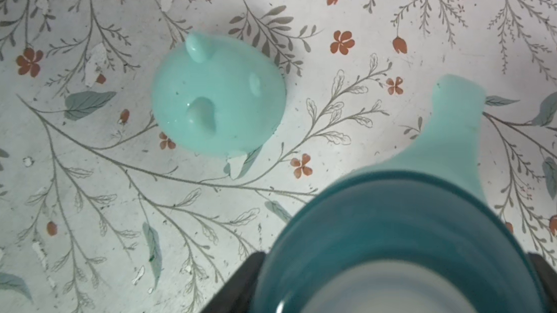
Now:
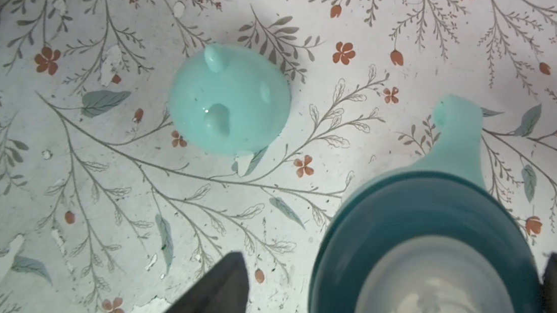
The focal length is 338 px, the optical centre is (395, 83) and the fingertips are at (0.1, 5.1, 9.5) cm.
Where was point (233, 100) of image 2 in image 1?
[218, 93]
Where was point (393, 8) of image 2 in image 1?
out of view
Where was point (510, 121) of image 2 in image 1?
[527, 110]
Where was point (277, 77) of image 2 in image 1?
[270, 69]
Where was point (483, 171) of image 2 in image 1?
[492, 167]
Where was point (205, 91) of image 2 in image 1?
[187, 83]
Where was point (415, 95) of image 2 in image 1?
[421, 85]
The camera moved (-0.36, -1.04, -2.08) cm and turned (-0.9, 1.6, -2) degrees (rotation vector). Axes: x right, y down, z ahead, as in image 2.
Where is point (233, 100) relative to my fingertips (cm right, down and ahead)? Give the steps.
Same point in image 1: (218, 93)
Lens distortion: small
With the camera's turn undone = (218, 93) rotated by (0.9, -1.6, 2) degrees = (206, 81)
Shift in x = 206 − 233 = -27 px
Pixels from centre = 206 − 395 = -189 px
Depth = (focal length × move right − pixels from centre × move ahead) / shift = (338 × (-0.36) − (-189) × (-2.08)) / (-27) = (-121.68 − 393.12) / (-27) = -514.8 / (-27) = 19.1 cm
Right of the camera = (x − centre x) × depth / focal length = (233 − 395) × 19.1 / 338 = -9.2 cm
Down from the camera = (y − centre y) × depth / focal length = (100 − 83) × 19.1 / 338 = 1.0 cm
Offset = (right, down, depth) − fingertips = (-9.2, 1.0, 19.1) − (0.1, 5.1, 9.5) = (-9.3, -4.1, 9.6) cm
Between the fingers? no
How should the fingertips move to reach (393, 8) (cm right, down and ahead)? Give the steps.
Same point in image 1: out of view, so can't triangulate
Depth by eye ≈ 25.9 cm
Right of the camera ≈ -0.2 cm
Down from the camera ≈ -5.4 cm
Offset = (right, down, depth) − fingertips = (-0.2, -5.4, 25.9) − (0.1, 5.1, 9.5) = (-0.3, -10.5, 16.4) cm
Between the fingers? no
